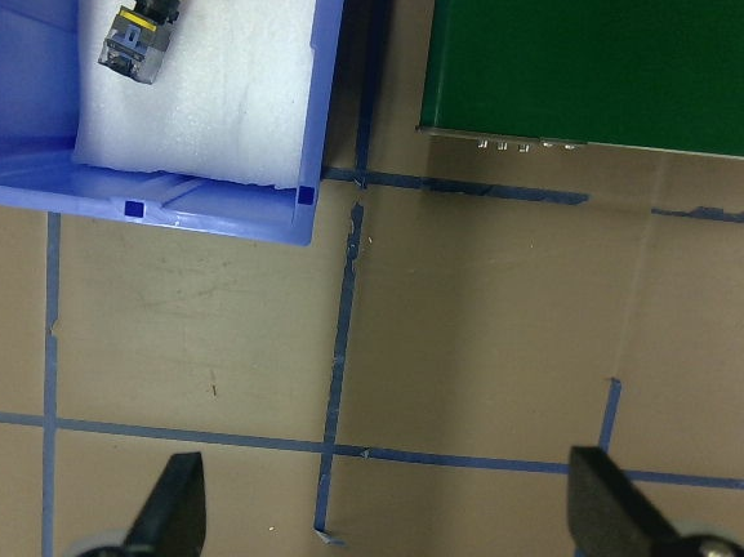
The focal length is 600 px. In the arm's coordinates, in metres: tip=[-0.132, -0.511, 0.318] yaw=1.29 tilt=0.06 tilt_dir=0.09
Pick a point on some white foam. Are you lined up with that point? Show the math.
White foam: at (221, 115)
Going straight down, the gripper lands at: (345, 254)
Offset right in the picture ≈ -0.090 m
Offset up in the picture ≈ 0.109 m
Picture right, in the arm's axes = (cos(yaw), sin(yaw)) = (cos(1.29), sin(1.29)) = (0.277, 0.961)
Picture up, in the arm's axes = (-sin(yaw), cos(yaw)) = (-0.961, 0.277)
Move = offset right × picture right + offset up × picture up = -0.090 × (0.277, 0.961) + 0.109 × (-0.961, 0.277) = (-0.130, -0.056) m
Goal = tip + move = (-0.132, -0.511) + (-0.130, -0.056) = (-0.262, -0.567) m
Distance to move = √((-0.130)² + (-0.056)²) = 0.142 m
Lined up (within 0.02 m)? 0.142 ≥ 0.02, so no
